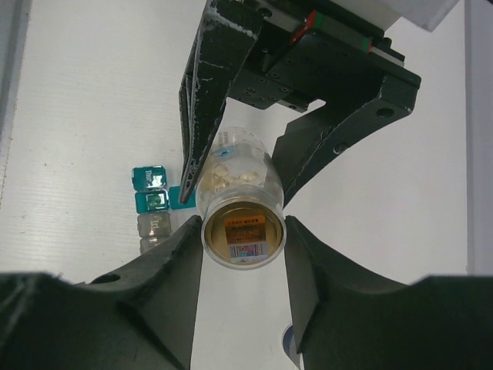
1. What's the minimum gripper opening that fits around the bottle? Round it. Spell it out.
Five centimetres
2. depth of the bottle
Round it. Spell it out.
Fourteen centimetres
